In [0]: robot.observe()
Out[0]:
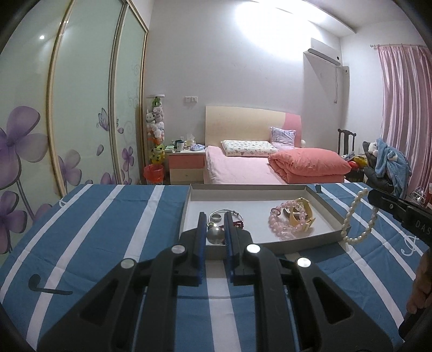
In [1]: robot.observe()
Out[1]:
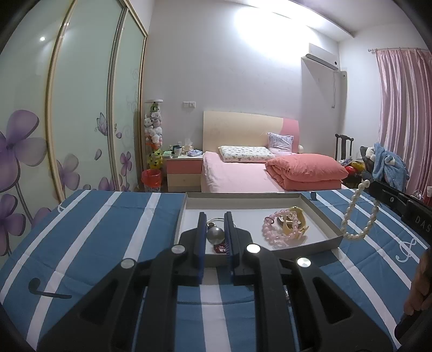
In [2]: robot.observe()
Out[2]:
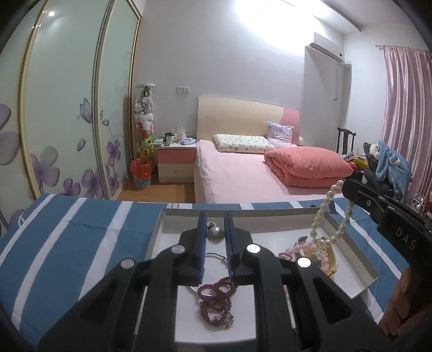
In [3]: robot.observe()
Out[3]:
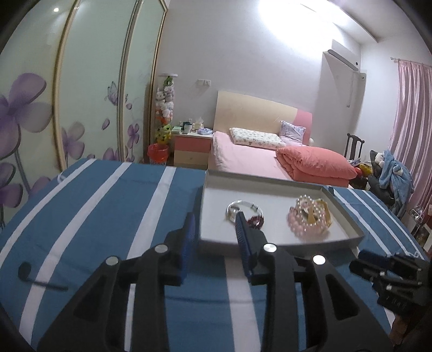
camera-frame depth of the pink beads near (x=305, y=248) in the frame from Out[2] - 0.194 m
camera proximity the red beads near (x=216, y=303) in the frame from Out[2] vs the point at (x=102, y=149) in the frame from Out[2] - the red beads near (x=216, y=303) in the frame from Out[2]
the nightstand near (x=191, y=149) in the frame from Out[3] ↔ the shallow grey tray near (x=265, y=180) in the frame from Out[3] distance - 1.663 m
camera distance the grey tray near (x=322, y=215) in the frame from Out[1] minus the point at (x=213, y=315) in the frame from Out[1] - 0.172 m
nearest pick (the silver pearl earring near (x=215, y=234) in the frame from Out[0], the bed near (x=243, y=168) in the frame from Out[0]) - the silver pearl earring
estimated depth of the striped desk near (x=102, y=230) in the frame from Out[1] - 0.283 m
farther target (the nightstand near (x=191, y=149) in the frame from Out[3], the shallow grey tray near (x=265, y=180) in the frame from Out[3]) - the nightstand
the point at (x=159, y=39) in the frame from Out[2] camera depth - 1.499 m
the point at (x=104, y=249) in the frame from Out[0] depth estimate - 0.220 m
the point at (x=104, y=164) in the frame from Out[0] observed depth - 1.189 m
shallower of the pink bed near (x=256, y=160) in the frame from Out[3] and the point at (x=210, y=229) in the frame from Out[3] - the point at (x=210, y=229) in the frame from Out[3]
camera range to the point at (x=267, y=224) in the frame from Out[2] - 0.284 m
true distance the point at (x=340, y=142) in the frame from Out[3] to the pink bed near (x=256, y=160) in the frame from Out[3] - 2.200 m
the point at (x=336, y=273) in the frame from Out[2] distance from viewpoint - 0.176 m
